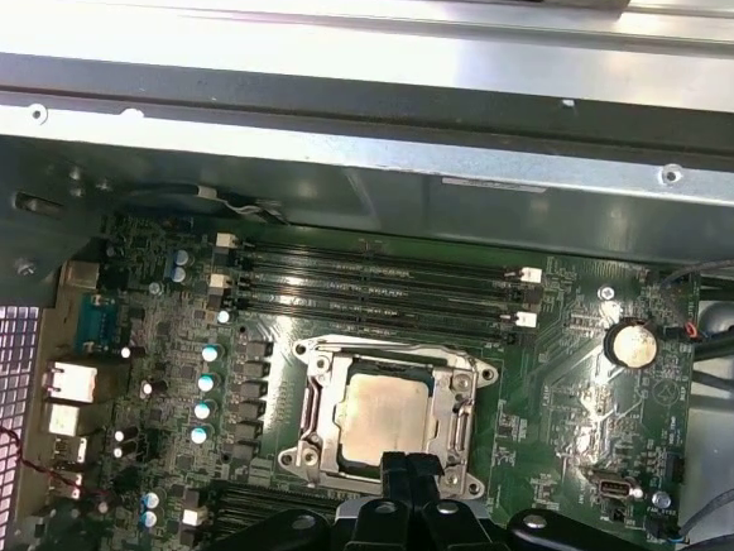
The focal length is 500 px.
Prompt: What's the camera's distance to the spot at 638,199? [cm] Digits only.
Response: 10.4

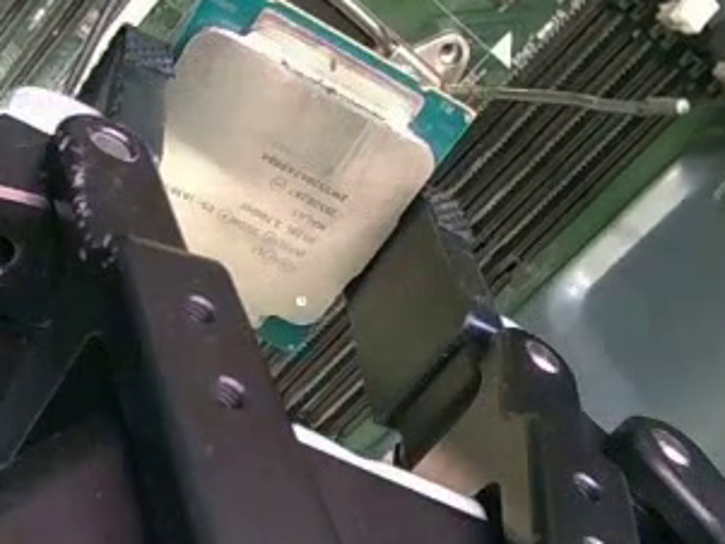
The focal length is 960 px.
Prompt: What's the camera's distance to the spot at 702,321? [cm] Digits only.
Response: 21.9

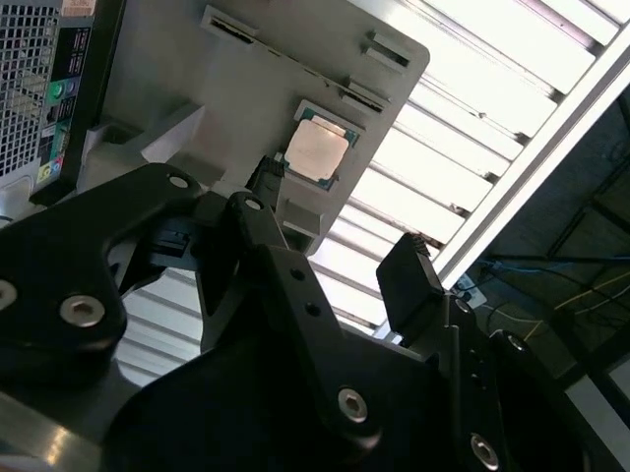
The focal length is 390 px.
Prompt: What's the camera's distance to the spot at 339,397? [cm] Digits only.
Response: 6.3

